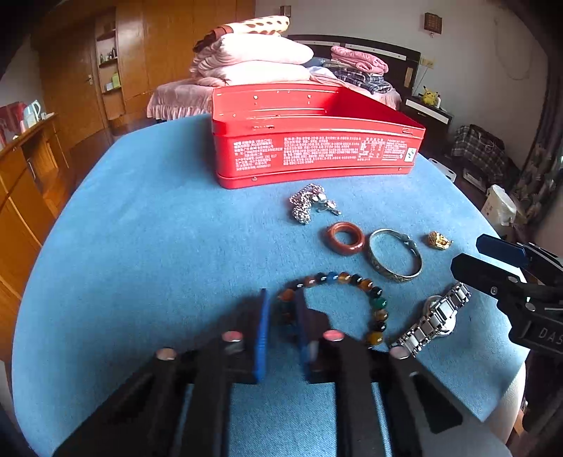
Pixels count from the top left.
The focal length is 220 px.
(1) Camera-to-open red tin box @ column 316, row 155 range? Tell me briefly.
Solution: That's 7.7 inches.
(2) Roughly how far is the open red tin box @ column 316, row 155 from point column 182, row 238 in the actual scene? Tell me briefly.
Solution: Somewhere around 5.6 inches.
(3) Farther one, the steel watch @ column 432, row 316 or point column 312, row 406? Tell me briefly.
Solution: The steel watch @ column 432, row 316 is further away.
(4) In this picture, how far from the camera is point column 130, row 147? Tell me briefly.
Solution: Approximately 11.4 inches.
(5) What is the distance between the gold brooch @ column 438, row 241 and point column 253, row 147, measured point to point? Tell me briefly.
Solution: 7.2 inches or so.
